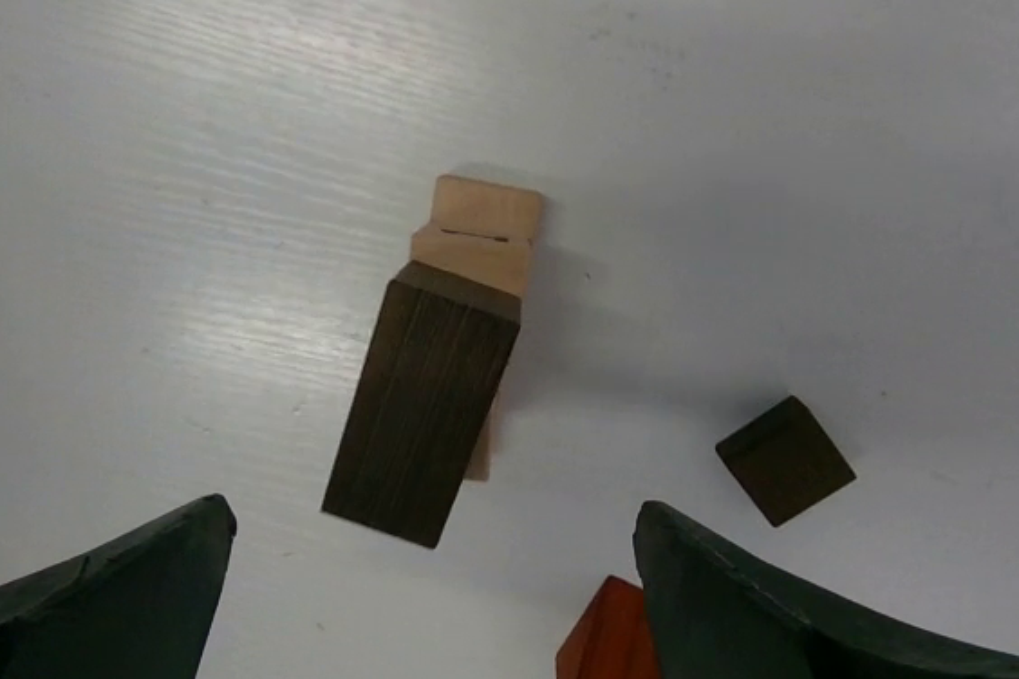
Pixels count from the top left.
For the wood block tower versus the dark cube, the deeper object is the dark cube.
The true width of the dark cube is 0.029 metres.
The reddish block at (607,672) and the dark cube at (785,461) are 0.092 metres apart.
